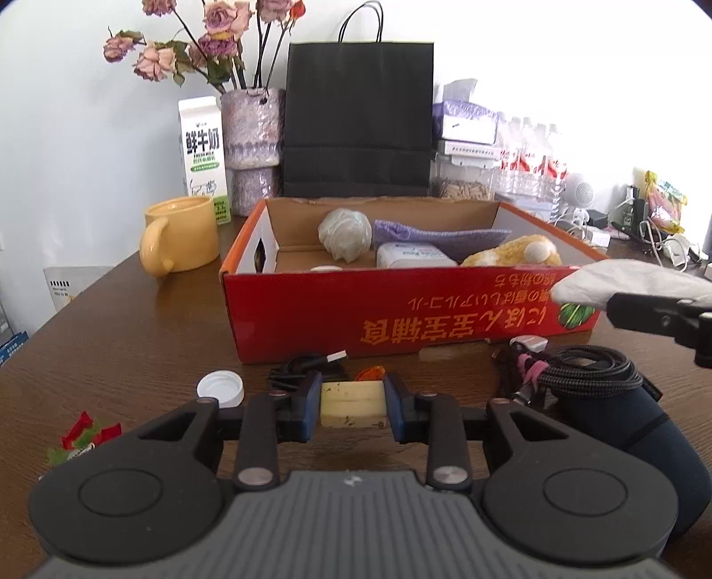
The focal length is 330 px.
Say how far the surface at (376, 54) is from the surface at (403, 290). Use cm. 47 centimeters.
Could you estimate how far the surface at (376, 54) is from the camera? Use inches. 18 inches.
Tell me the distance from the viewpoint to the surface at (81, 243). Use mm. 742 millimeters.
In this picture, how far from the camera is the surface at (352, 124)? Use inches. 20 inches.
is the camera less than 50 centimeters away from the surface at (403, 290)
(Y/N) Y.
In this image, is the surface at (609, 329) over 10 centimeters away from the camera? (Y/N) Y.
